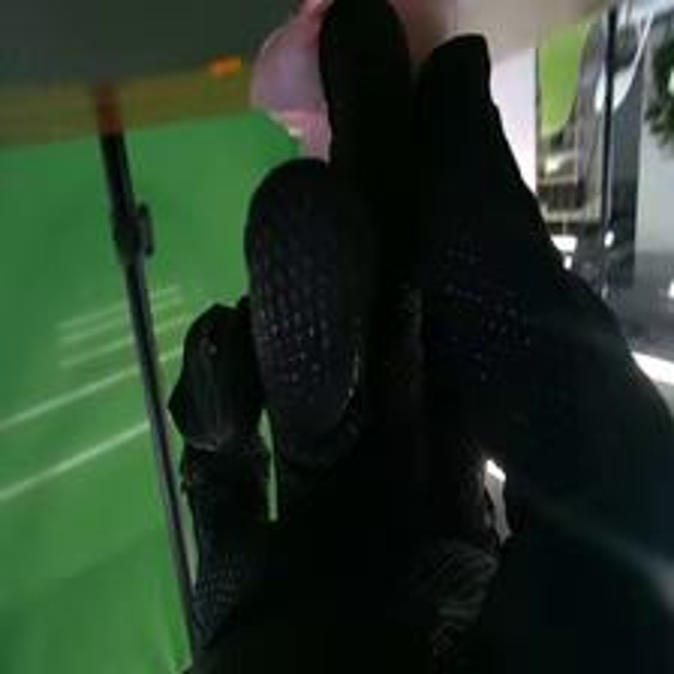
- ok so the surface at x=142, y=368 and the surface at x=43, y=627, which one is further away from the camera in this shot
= surface at x=43, y=627
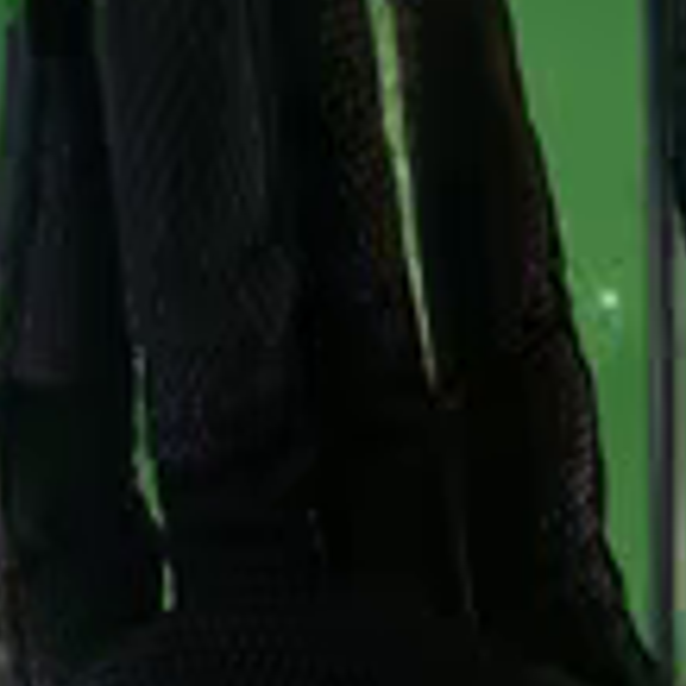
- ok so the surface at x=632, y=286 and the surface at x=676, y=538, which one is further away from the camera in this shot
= surface at x=632, y=286
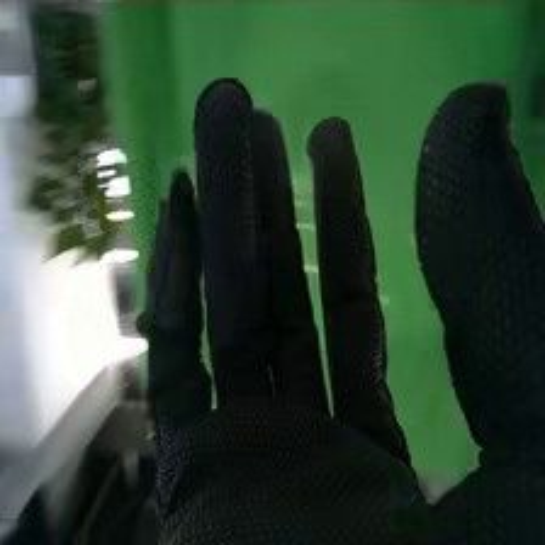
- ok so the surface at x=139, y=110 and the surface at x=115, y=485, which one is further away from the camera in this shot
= surface at x=115, y=485
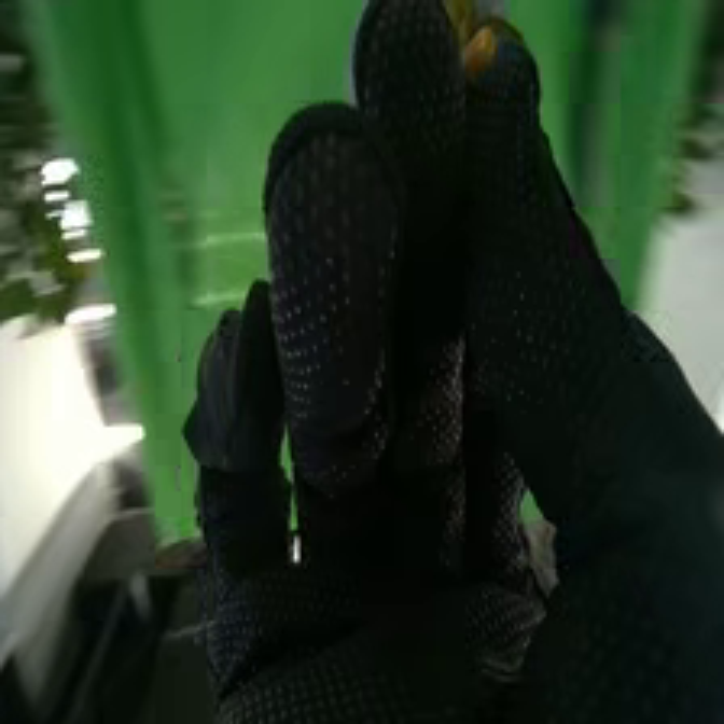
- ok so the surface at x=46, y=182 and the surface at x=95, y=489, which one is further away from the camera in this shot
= surface at x=95, y=489
